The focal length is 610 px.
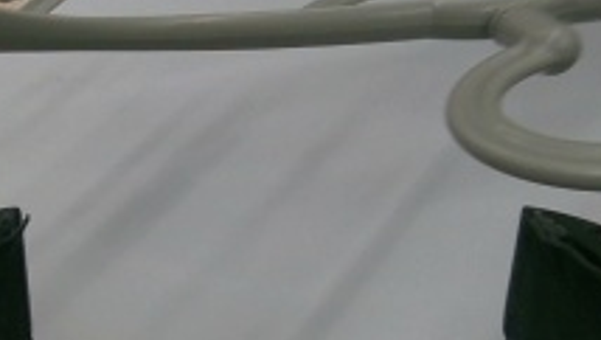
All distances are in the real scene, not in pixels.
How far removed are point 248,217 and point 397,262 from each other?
7.3 centimetres

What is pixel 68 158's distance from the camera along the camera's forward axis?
0.329 m

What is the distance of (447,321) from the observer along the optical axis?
0.851ft

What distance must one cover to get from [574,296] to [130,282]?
0.734 ft

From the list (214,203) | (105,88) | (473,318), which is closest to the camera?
(473,318)

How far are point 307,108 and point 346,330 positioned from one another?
0.135 m

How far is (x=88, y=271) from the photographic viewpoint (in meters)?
0.281

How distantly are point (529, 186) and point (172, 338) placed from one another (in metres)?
0.179

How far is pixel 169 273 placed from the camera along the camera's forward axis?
278 mm

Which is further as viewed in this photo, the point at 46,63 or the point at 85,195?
the point at 46,63

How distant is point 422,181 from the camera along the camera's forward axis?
1.012ft

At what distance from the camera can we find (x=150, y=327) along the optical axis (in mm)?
260

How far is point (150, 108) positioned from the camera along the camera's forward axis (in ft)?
1.157

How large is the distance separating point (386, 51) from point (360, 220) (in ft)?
0.402

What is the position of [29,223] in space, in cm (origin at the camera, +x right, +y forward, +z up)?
(-14.1, 30.0, -2.8)

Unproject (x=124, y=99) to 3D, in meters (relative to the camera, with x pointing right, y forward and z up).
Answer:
(-0.106, 0.359, 0.043)

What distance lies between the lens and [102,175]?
12.59 inches

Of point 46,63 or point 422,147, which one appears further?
point 46,63

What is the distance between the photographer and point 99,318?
10.36 inches

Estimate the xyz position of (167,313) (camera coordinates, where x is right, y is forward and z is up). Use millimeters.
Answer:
(-60, 265, -64)

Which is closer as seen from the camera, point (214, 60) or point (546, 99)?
point (546, 99)

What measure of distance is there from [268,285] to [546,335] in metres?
0.189

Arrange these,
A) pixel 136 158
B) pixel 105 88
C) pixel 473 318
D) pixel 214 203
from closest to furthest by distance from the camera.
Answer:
pixel 473 318 < pixel 214 203 < pixel 136 158 < pixel 105 88
